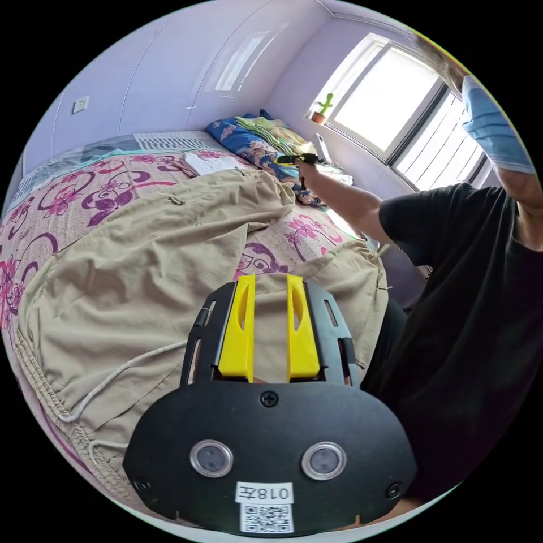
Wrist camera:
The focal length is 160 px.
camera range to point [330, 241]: 26.1 in
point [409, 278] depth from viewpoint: 45.9 in
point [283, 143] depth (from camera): 32.5 in
